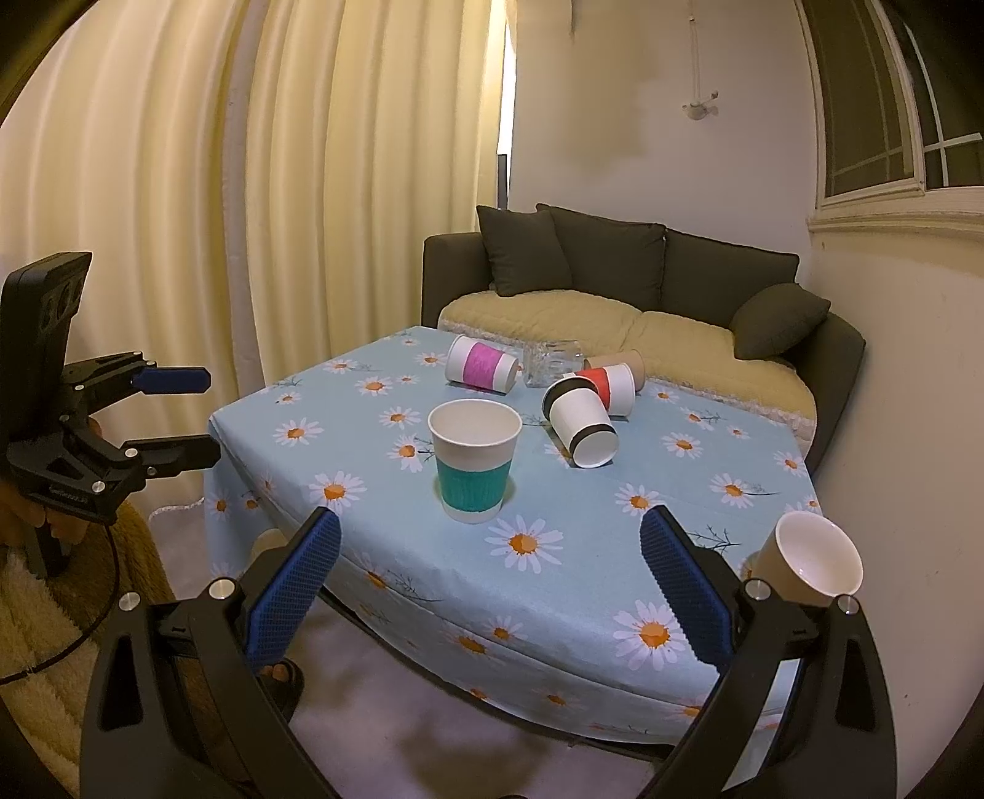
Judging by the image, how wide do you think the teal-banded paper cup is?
about 6.1 centimeters
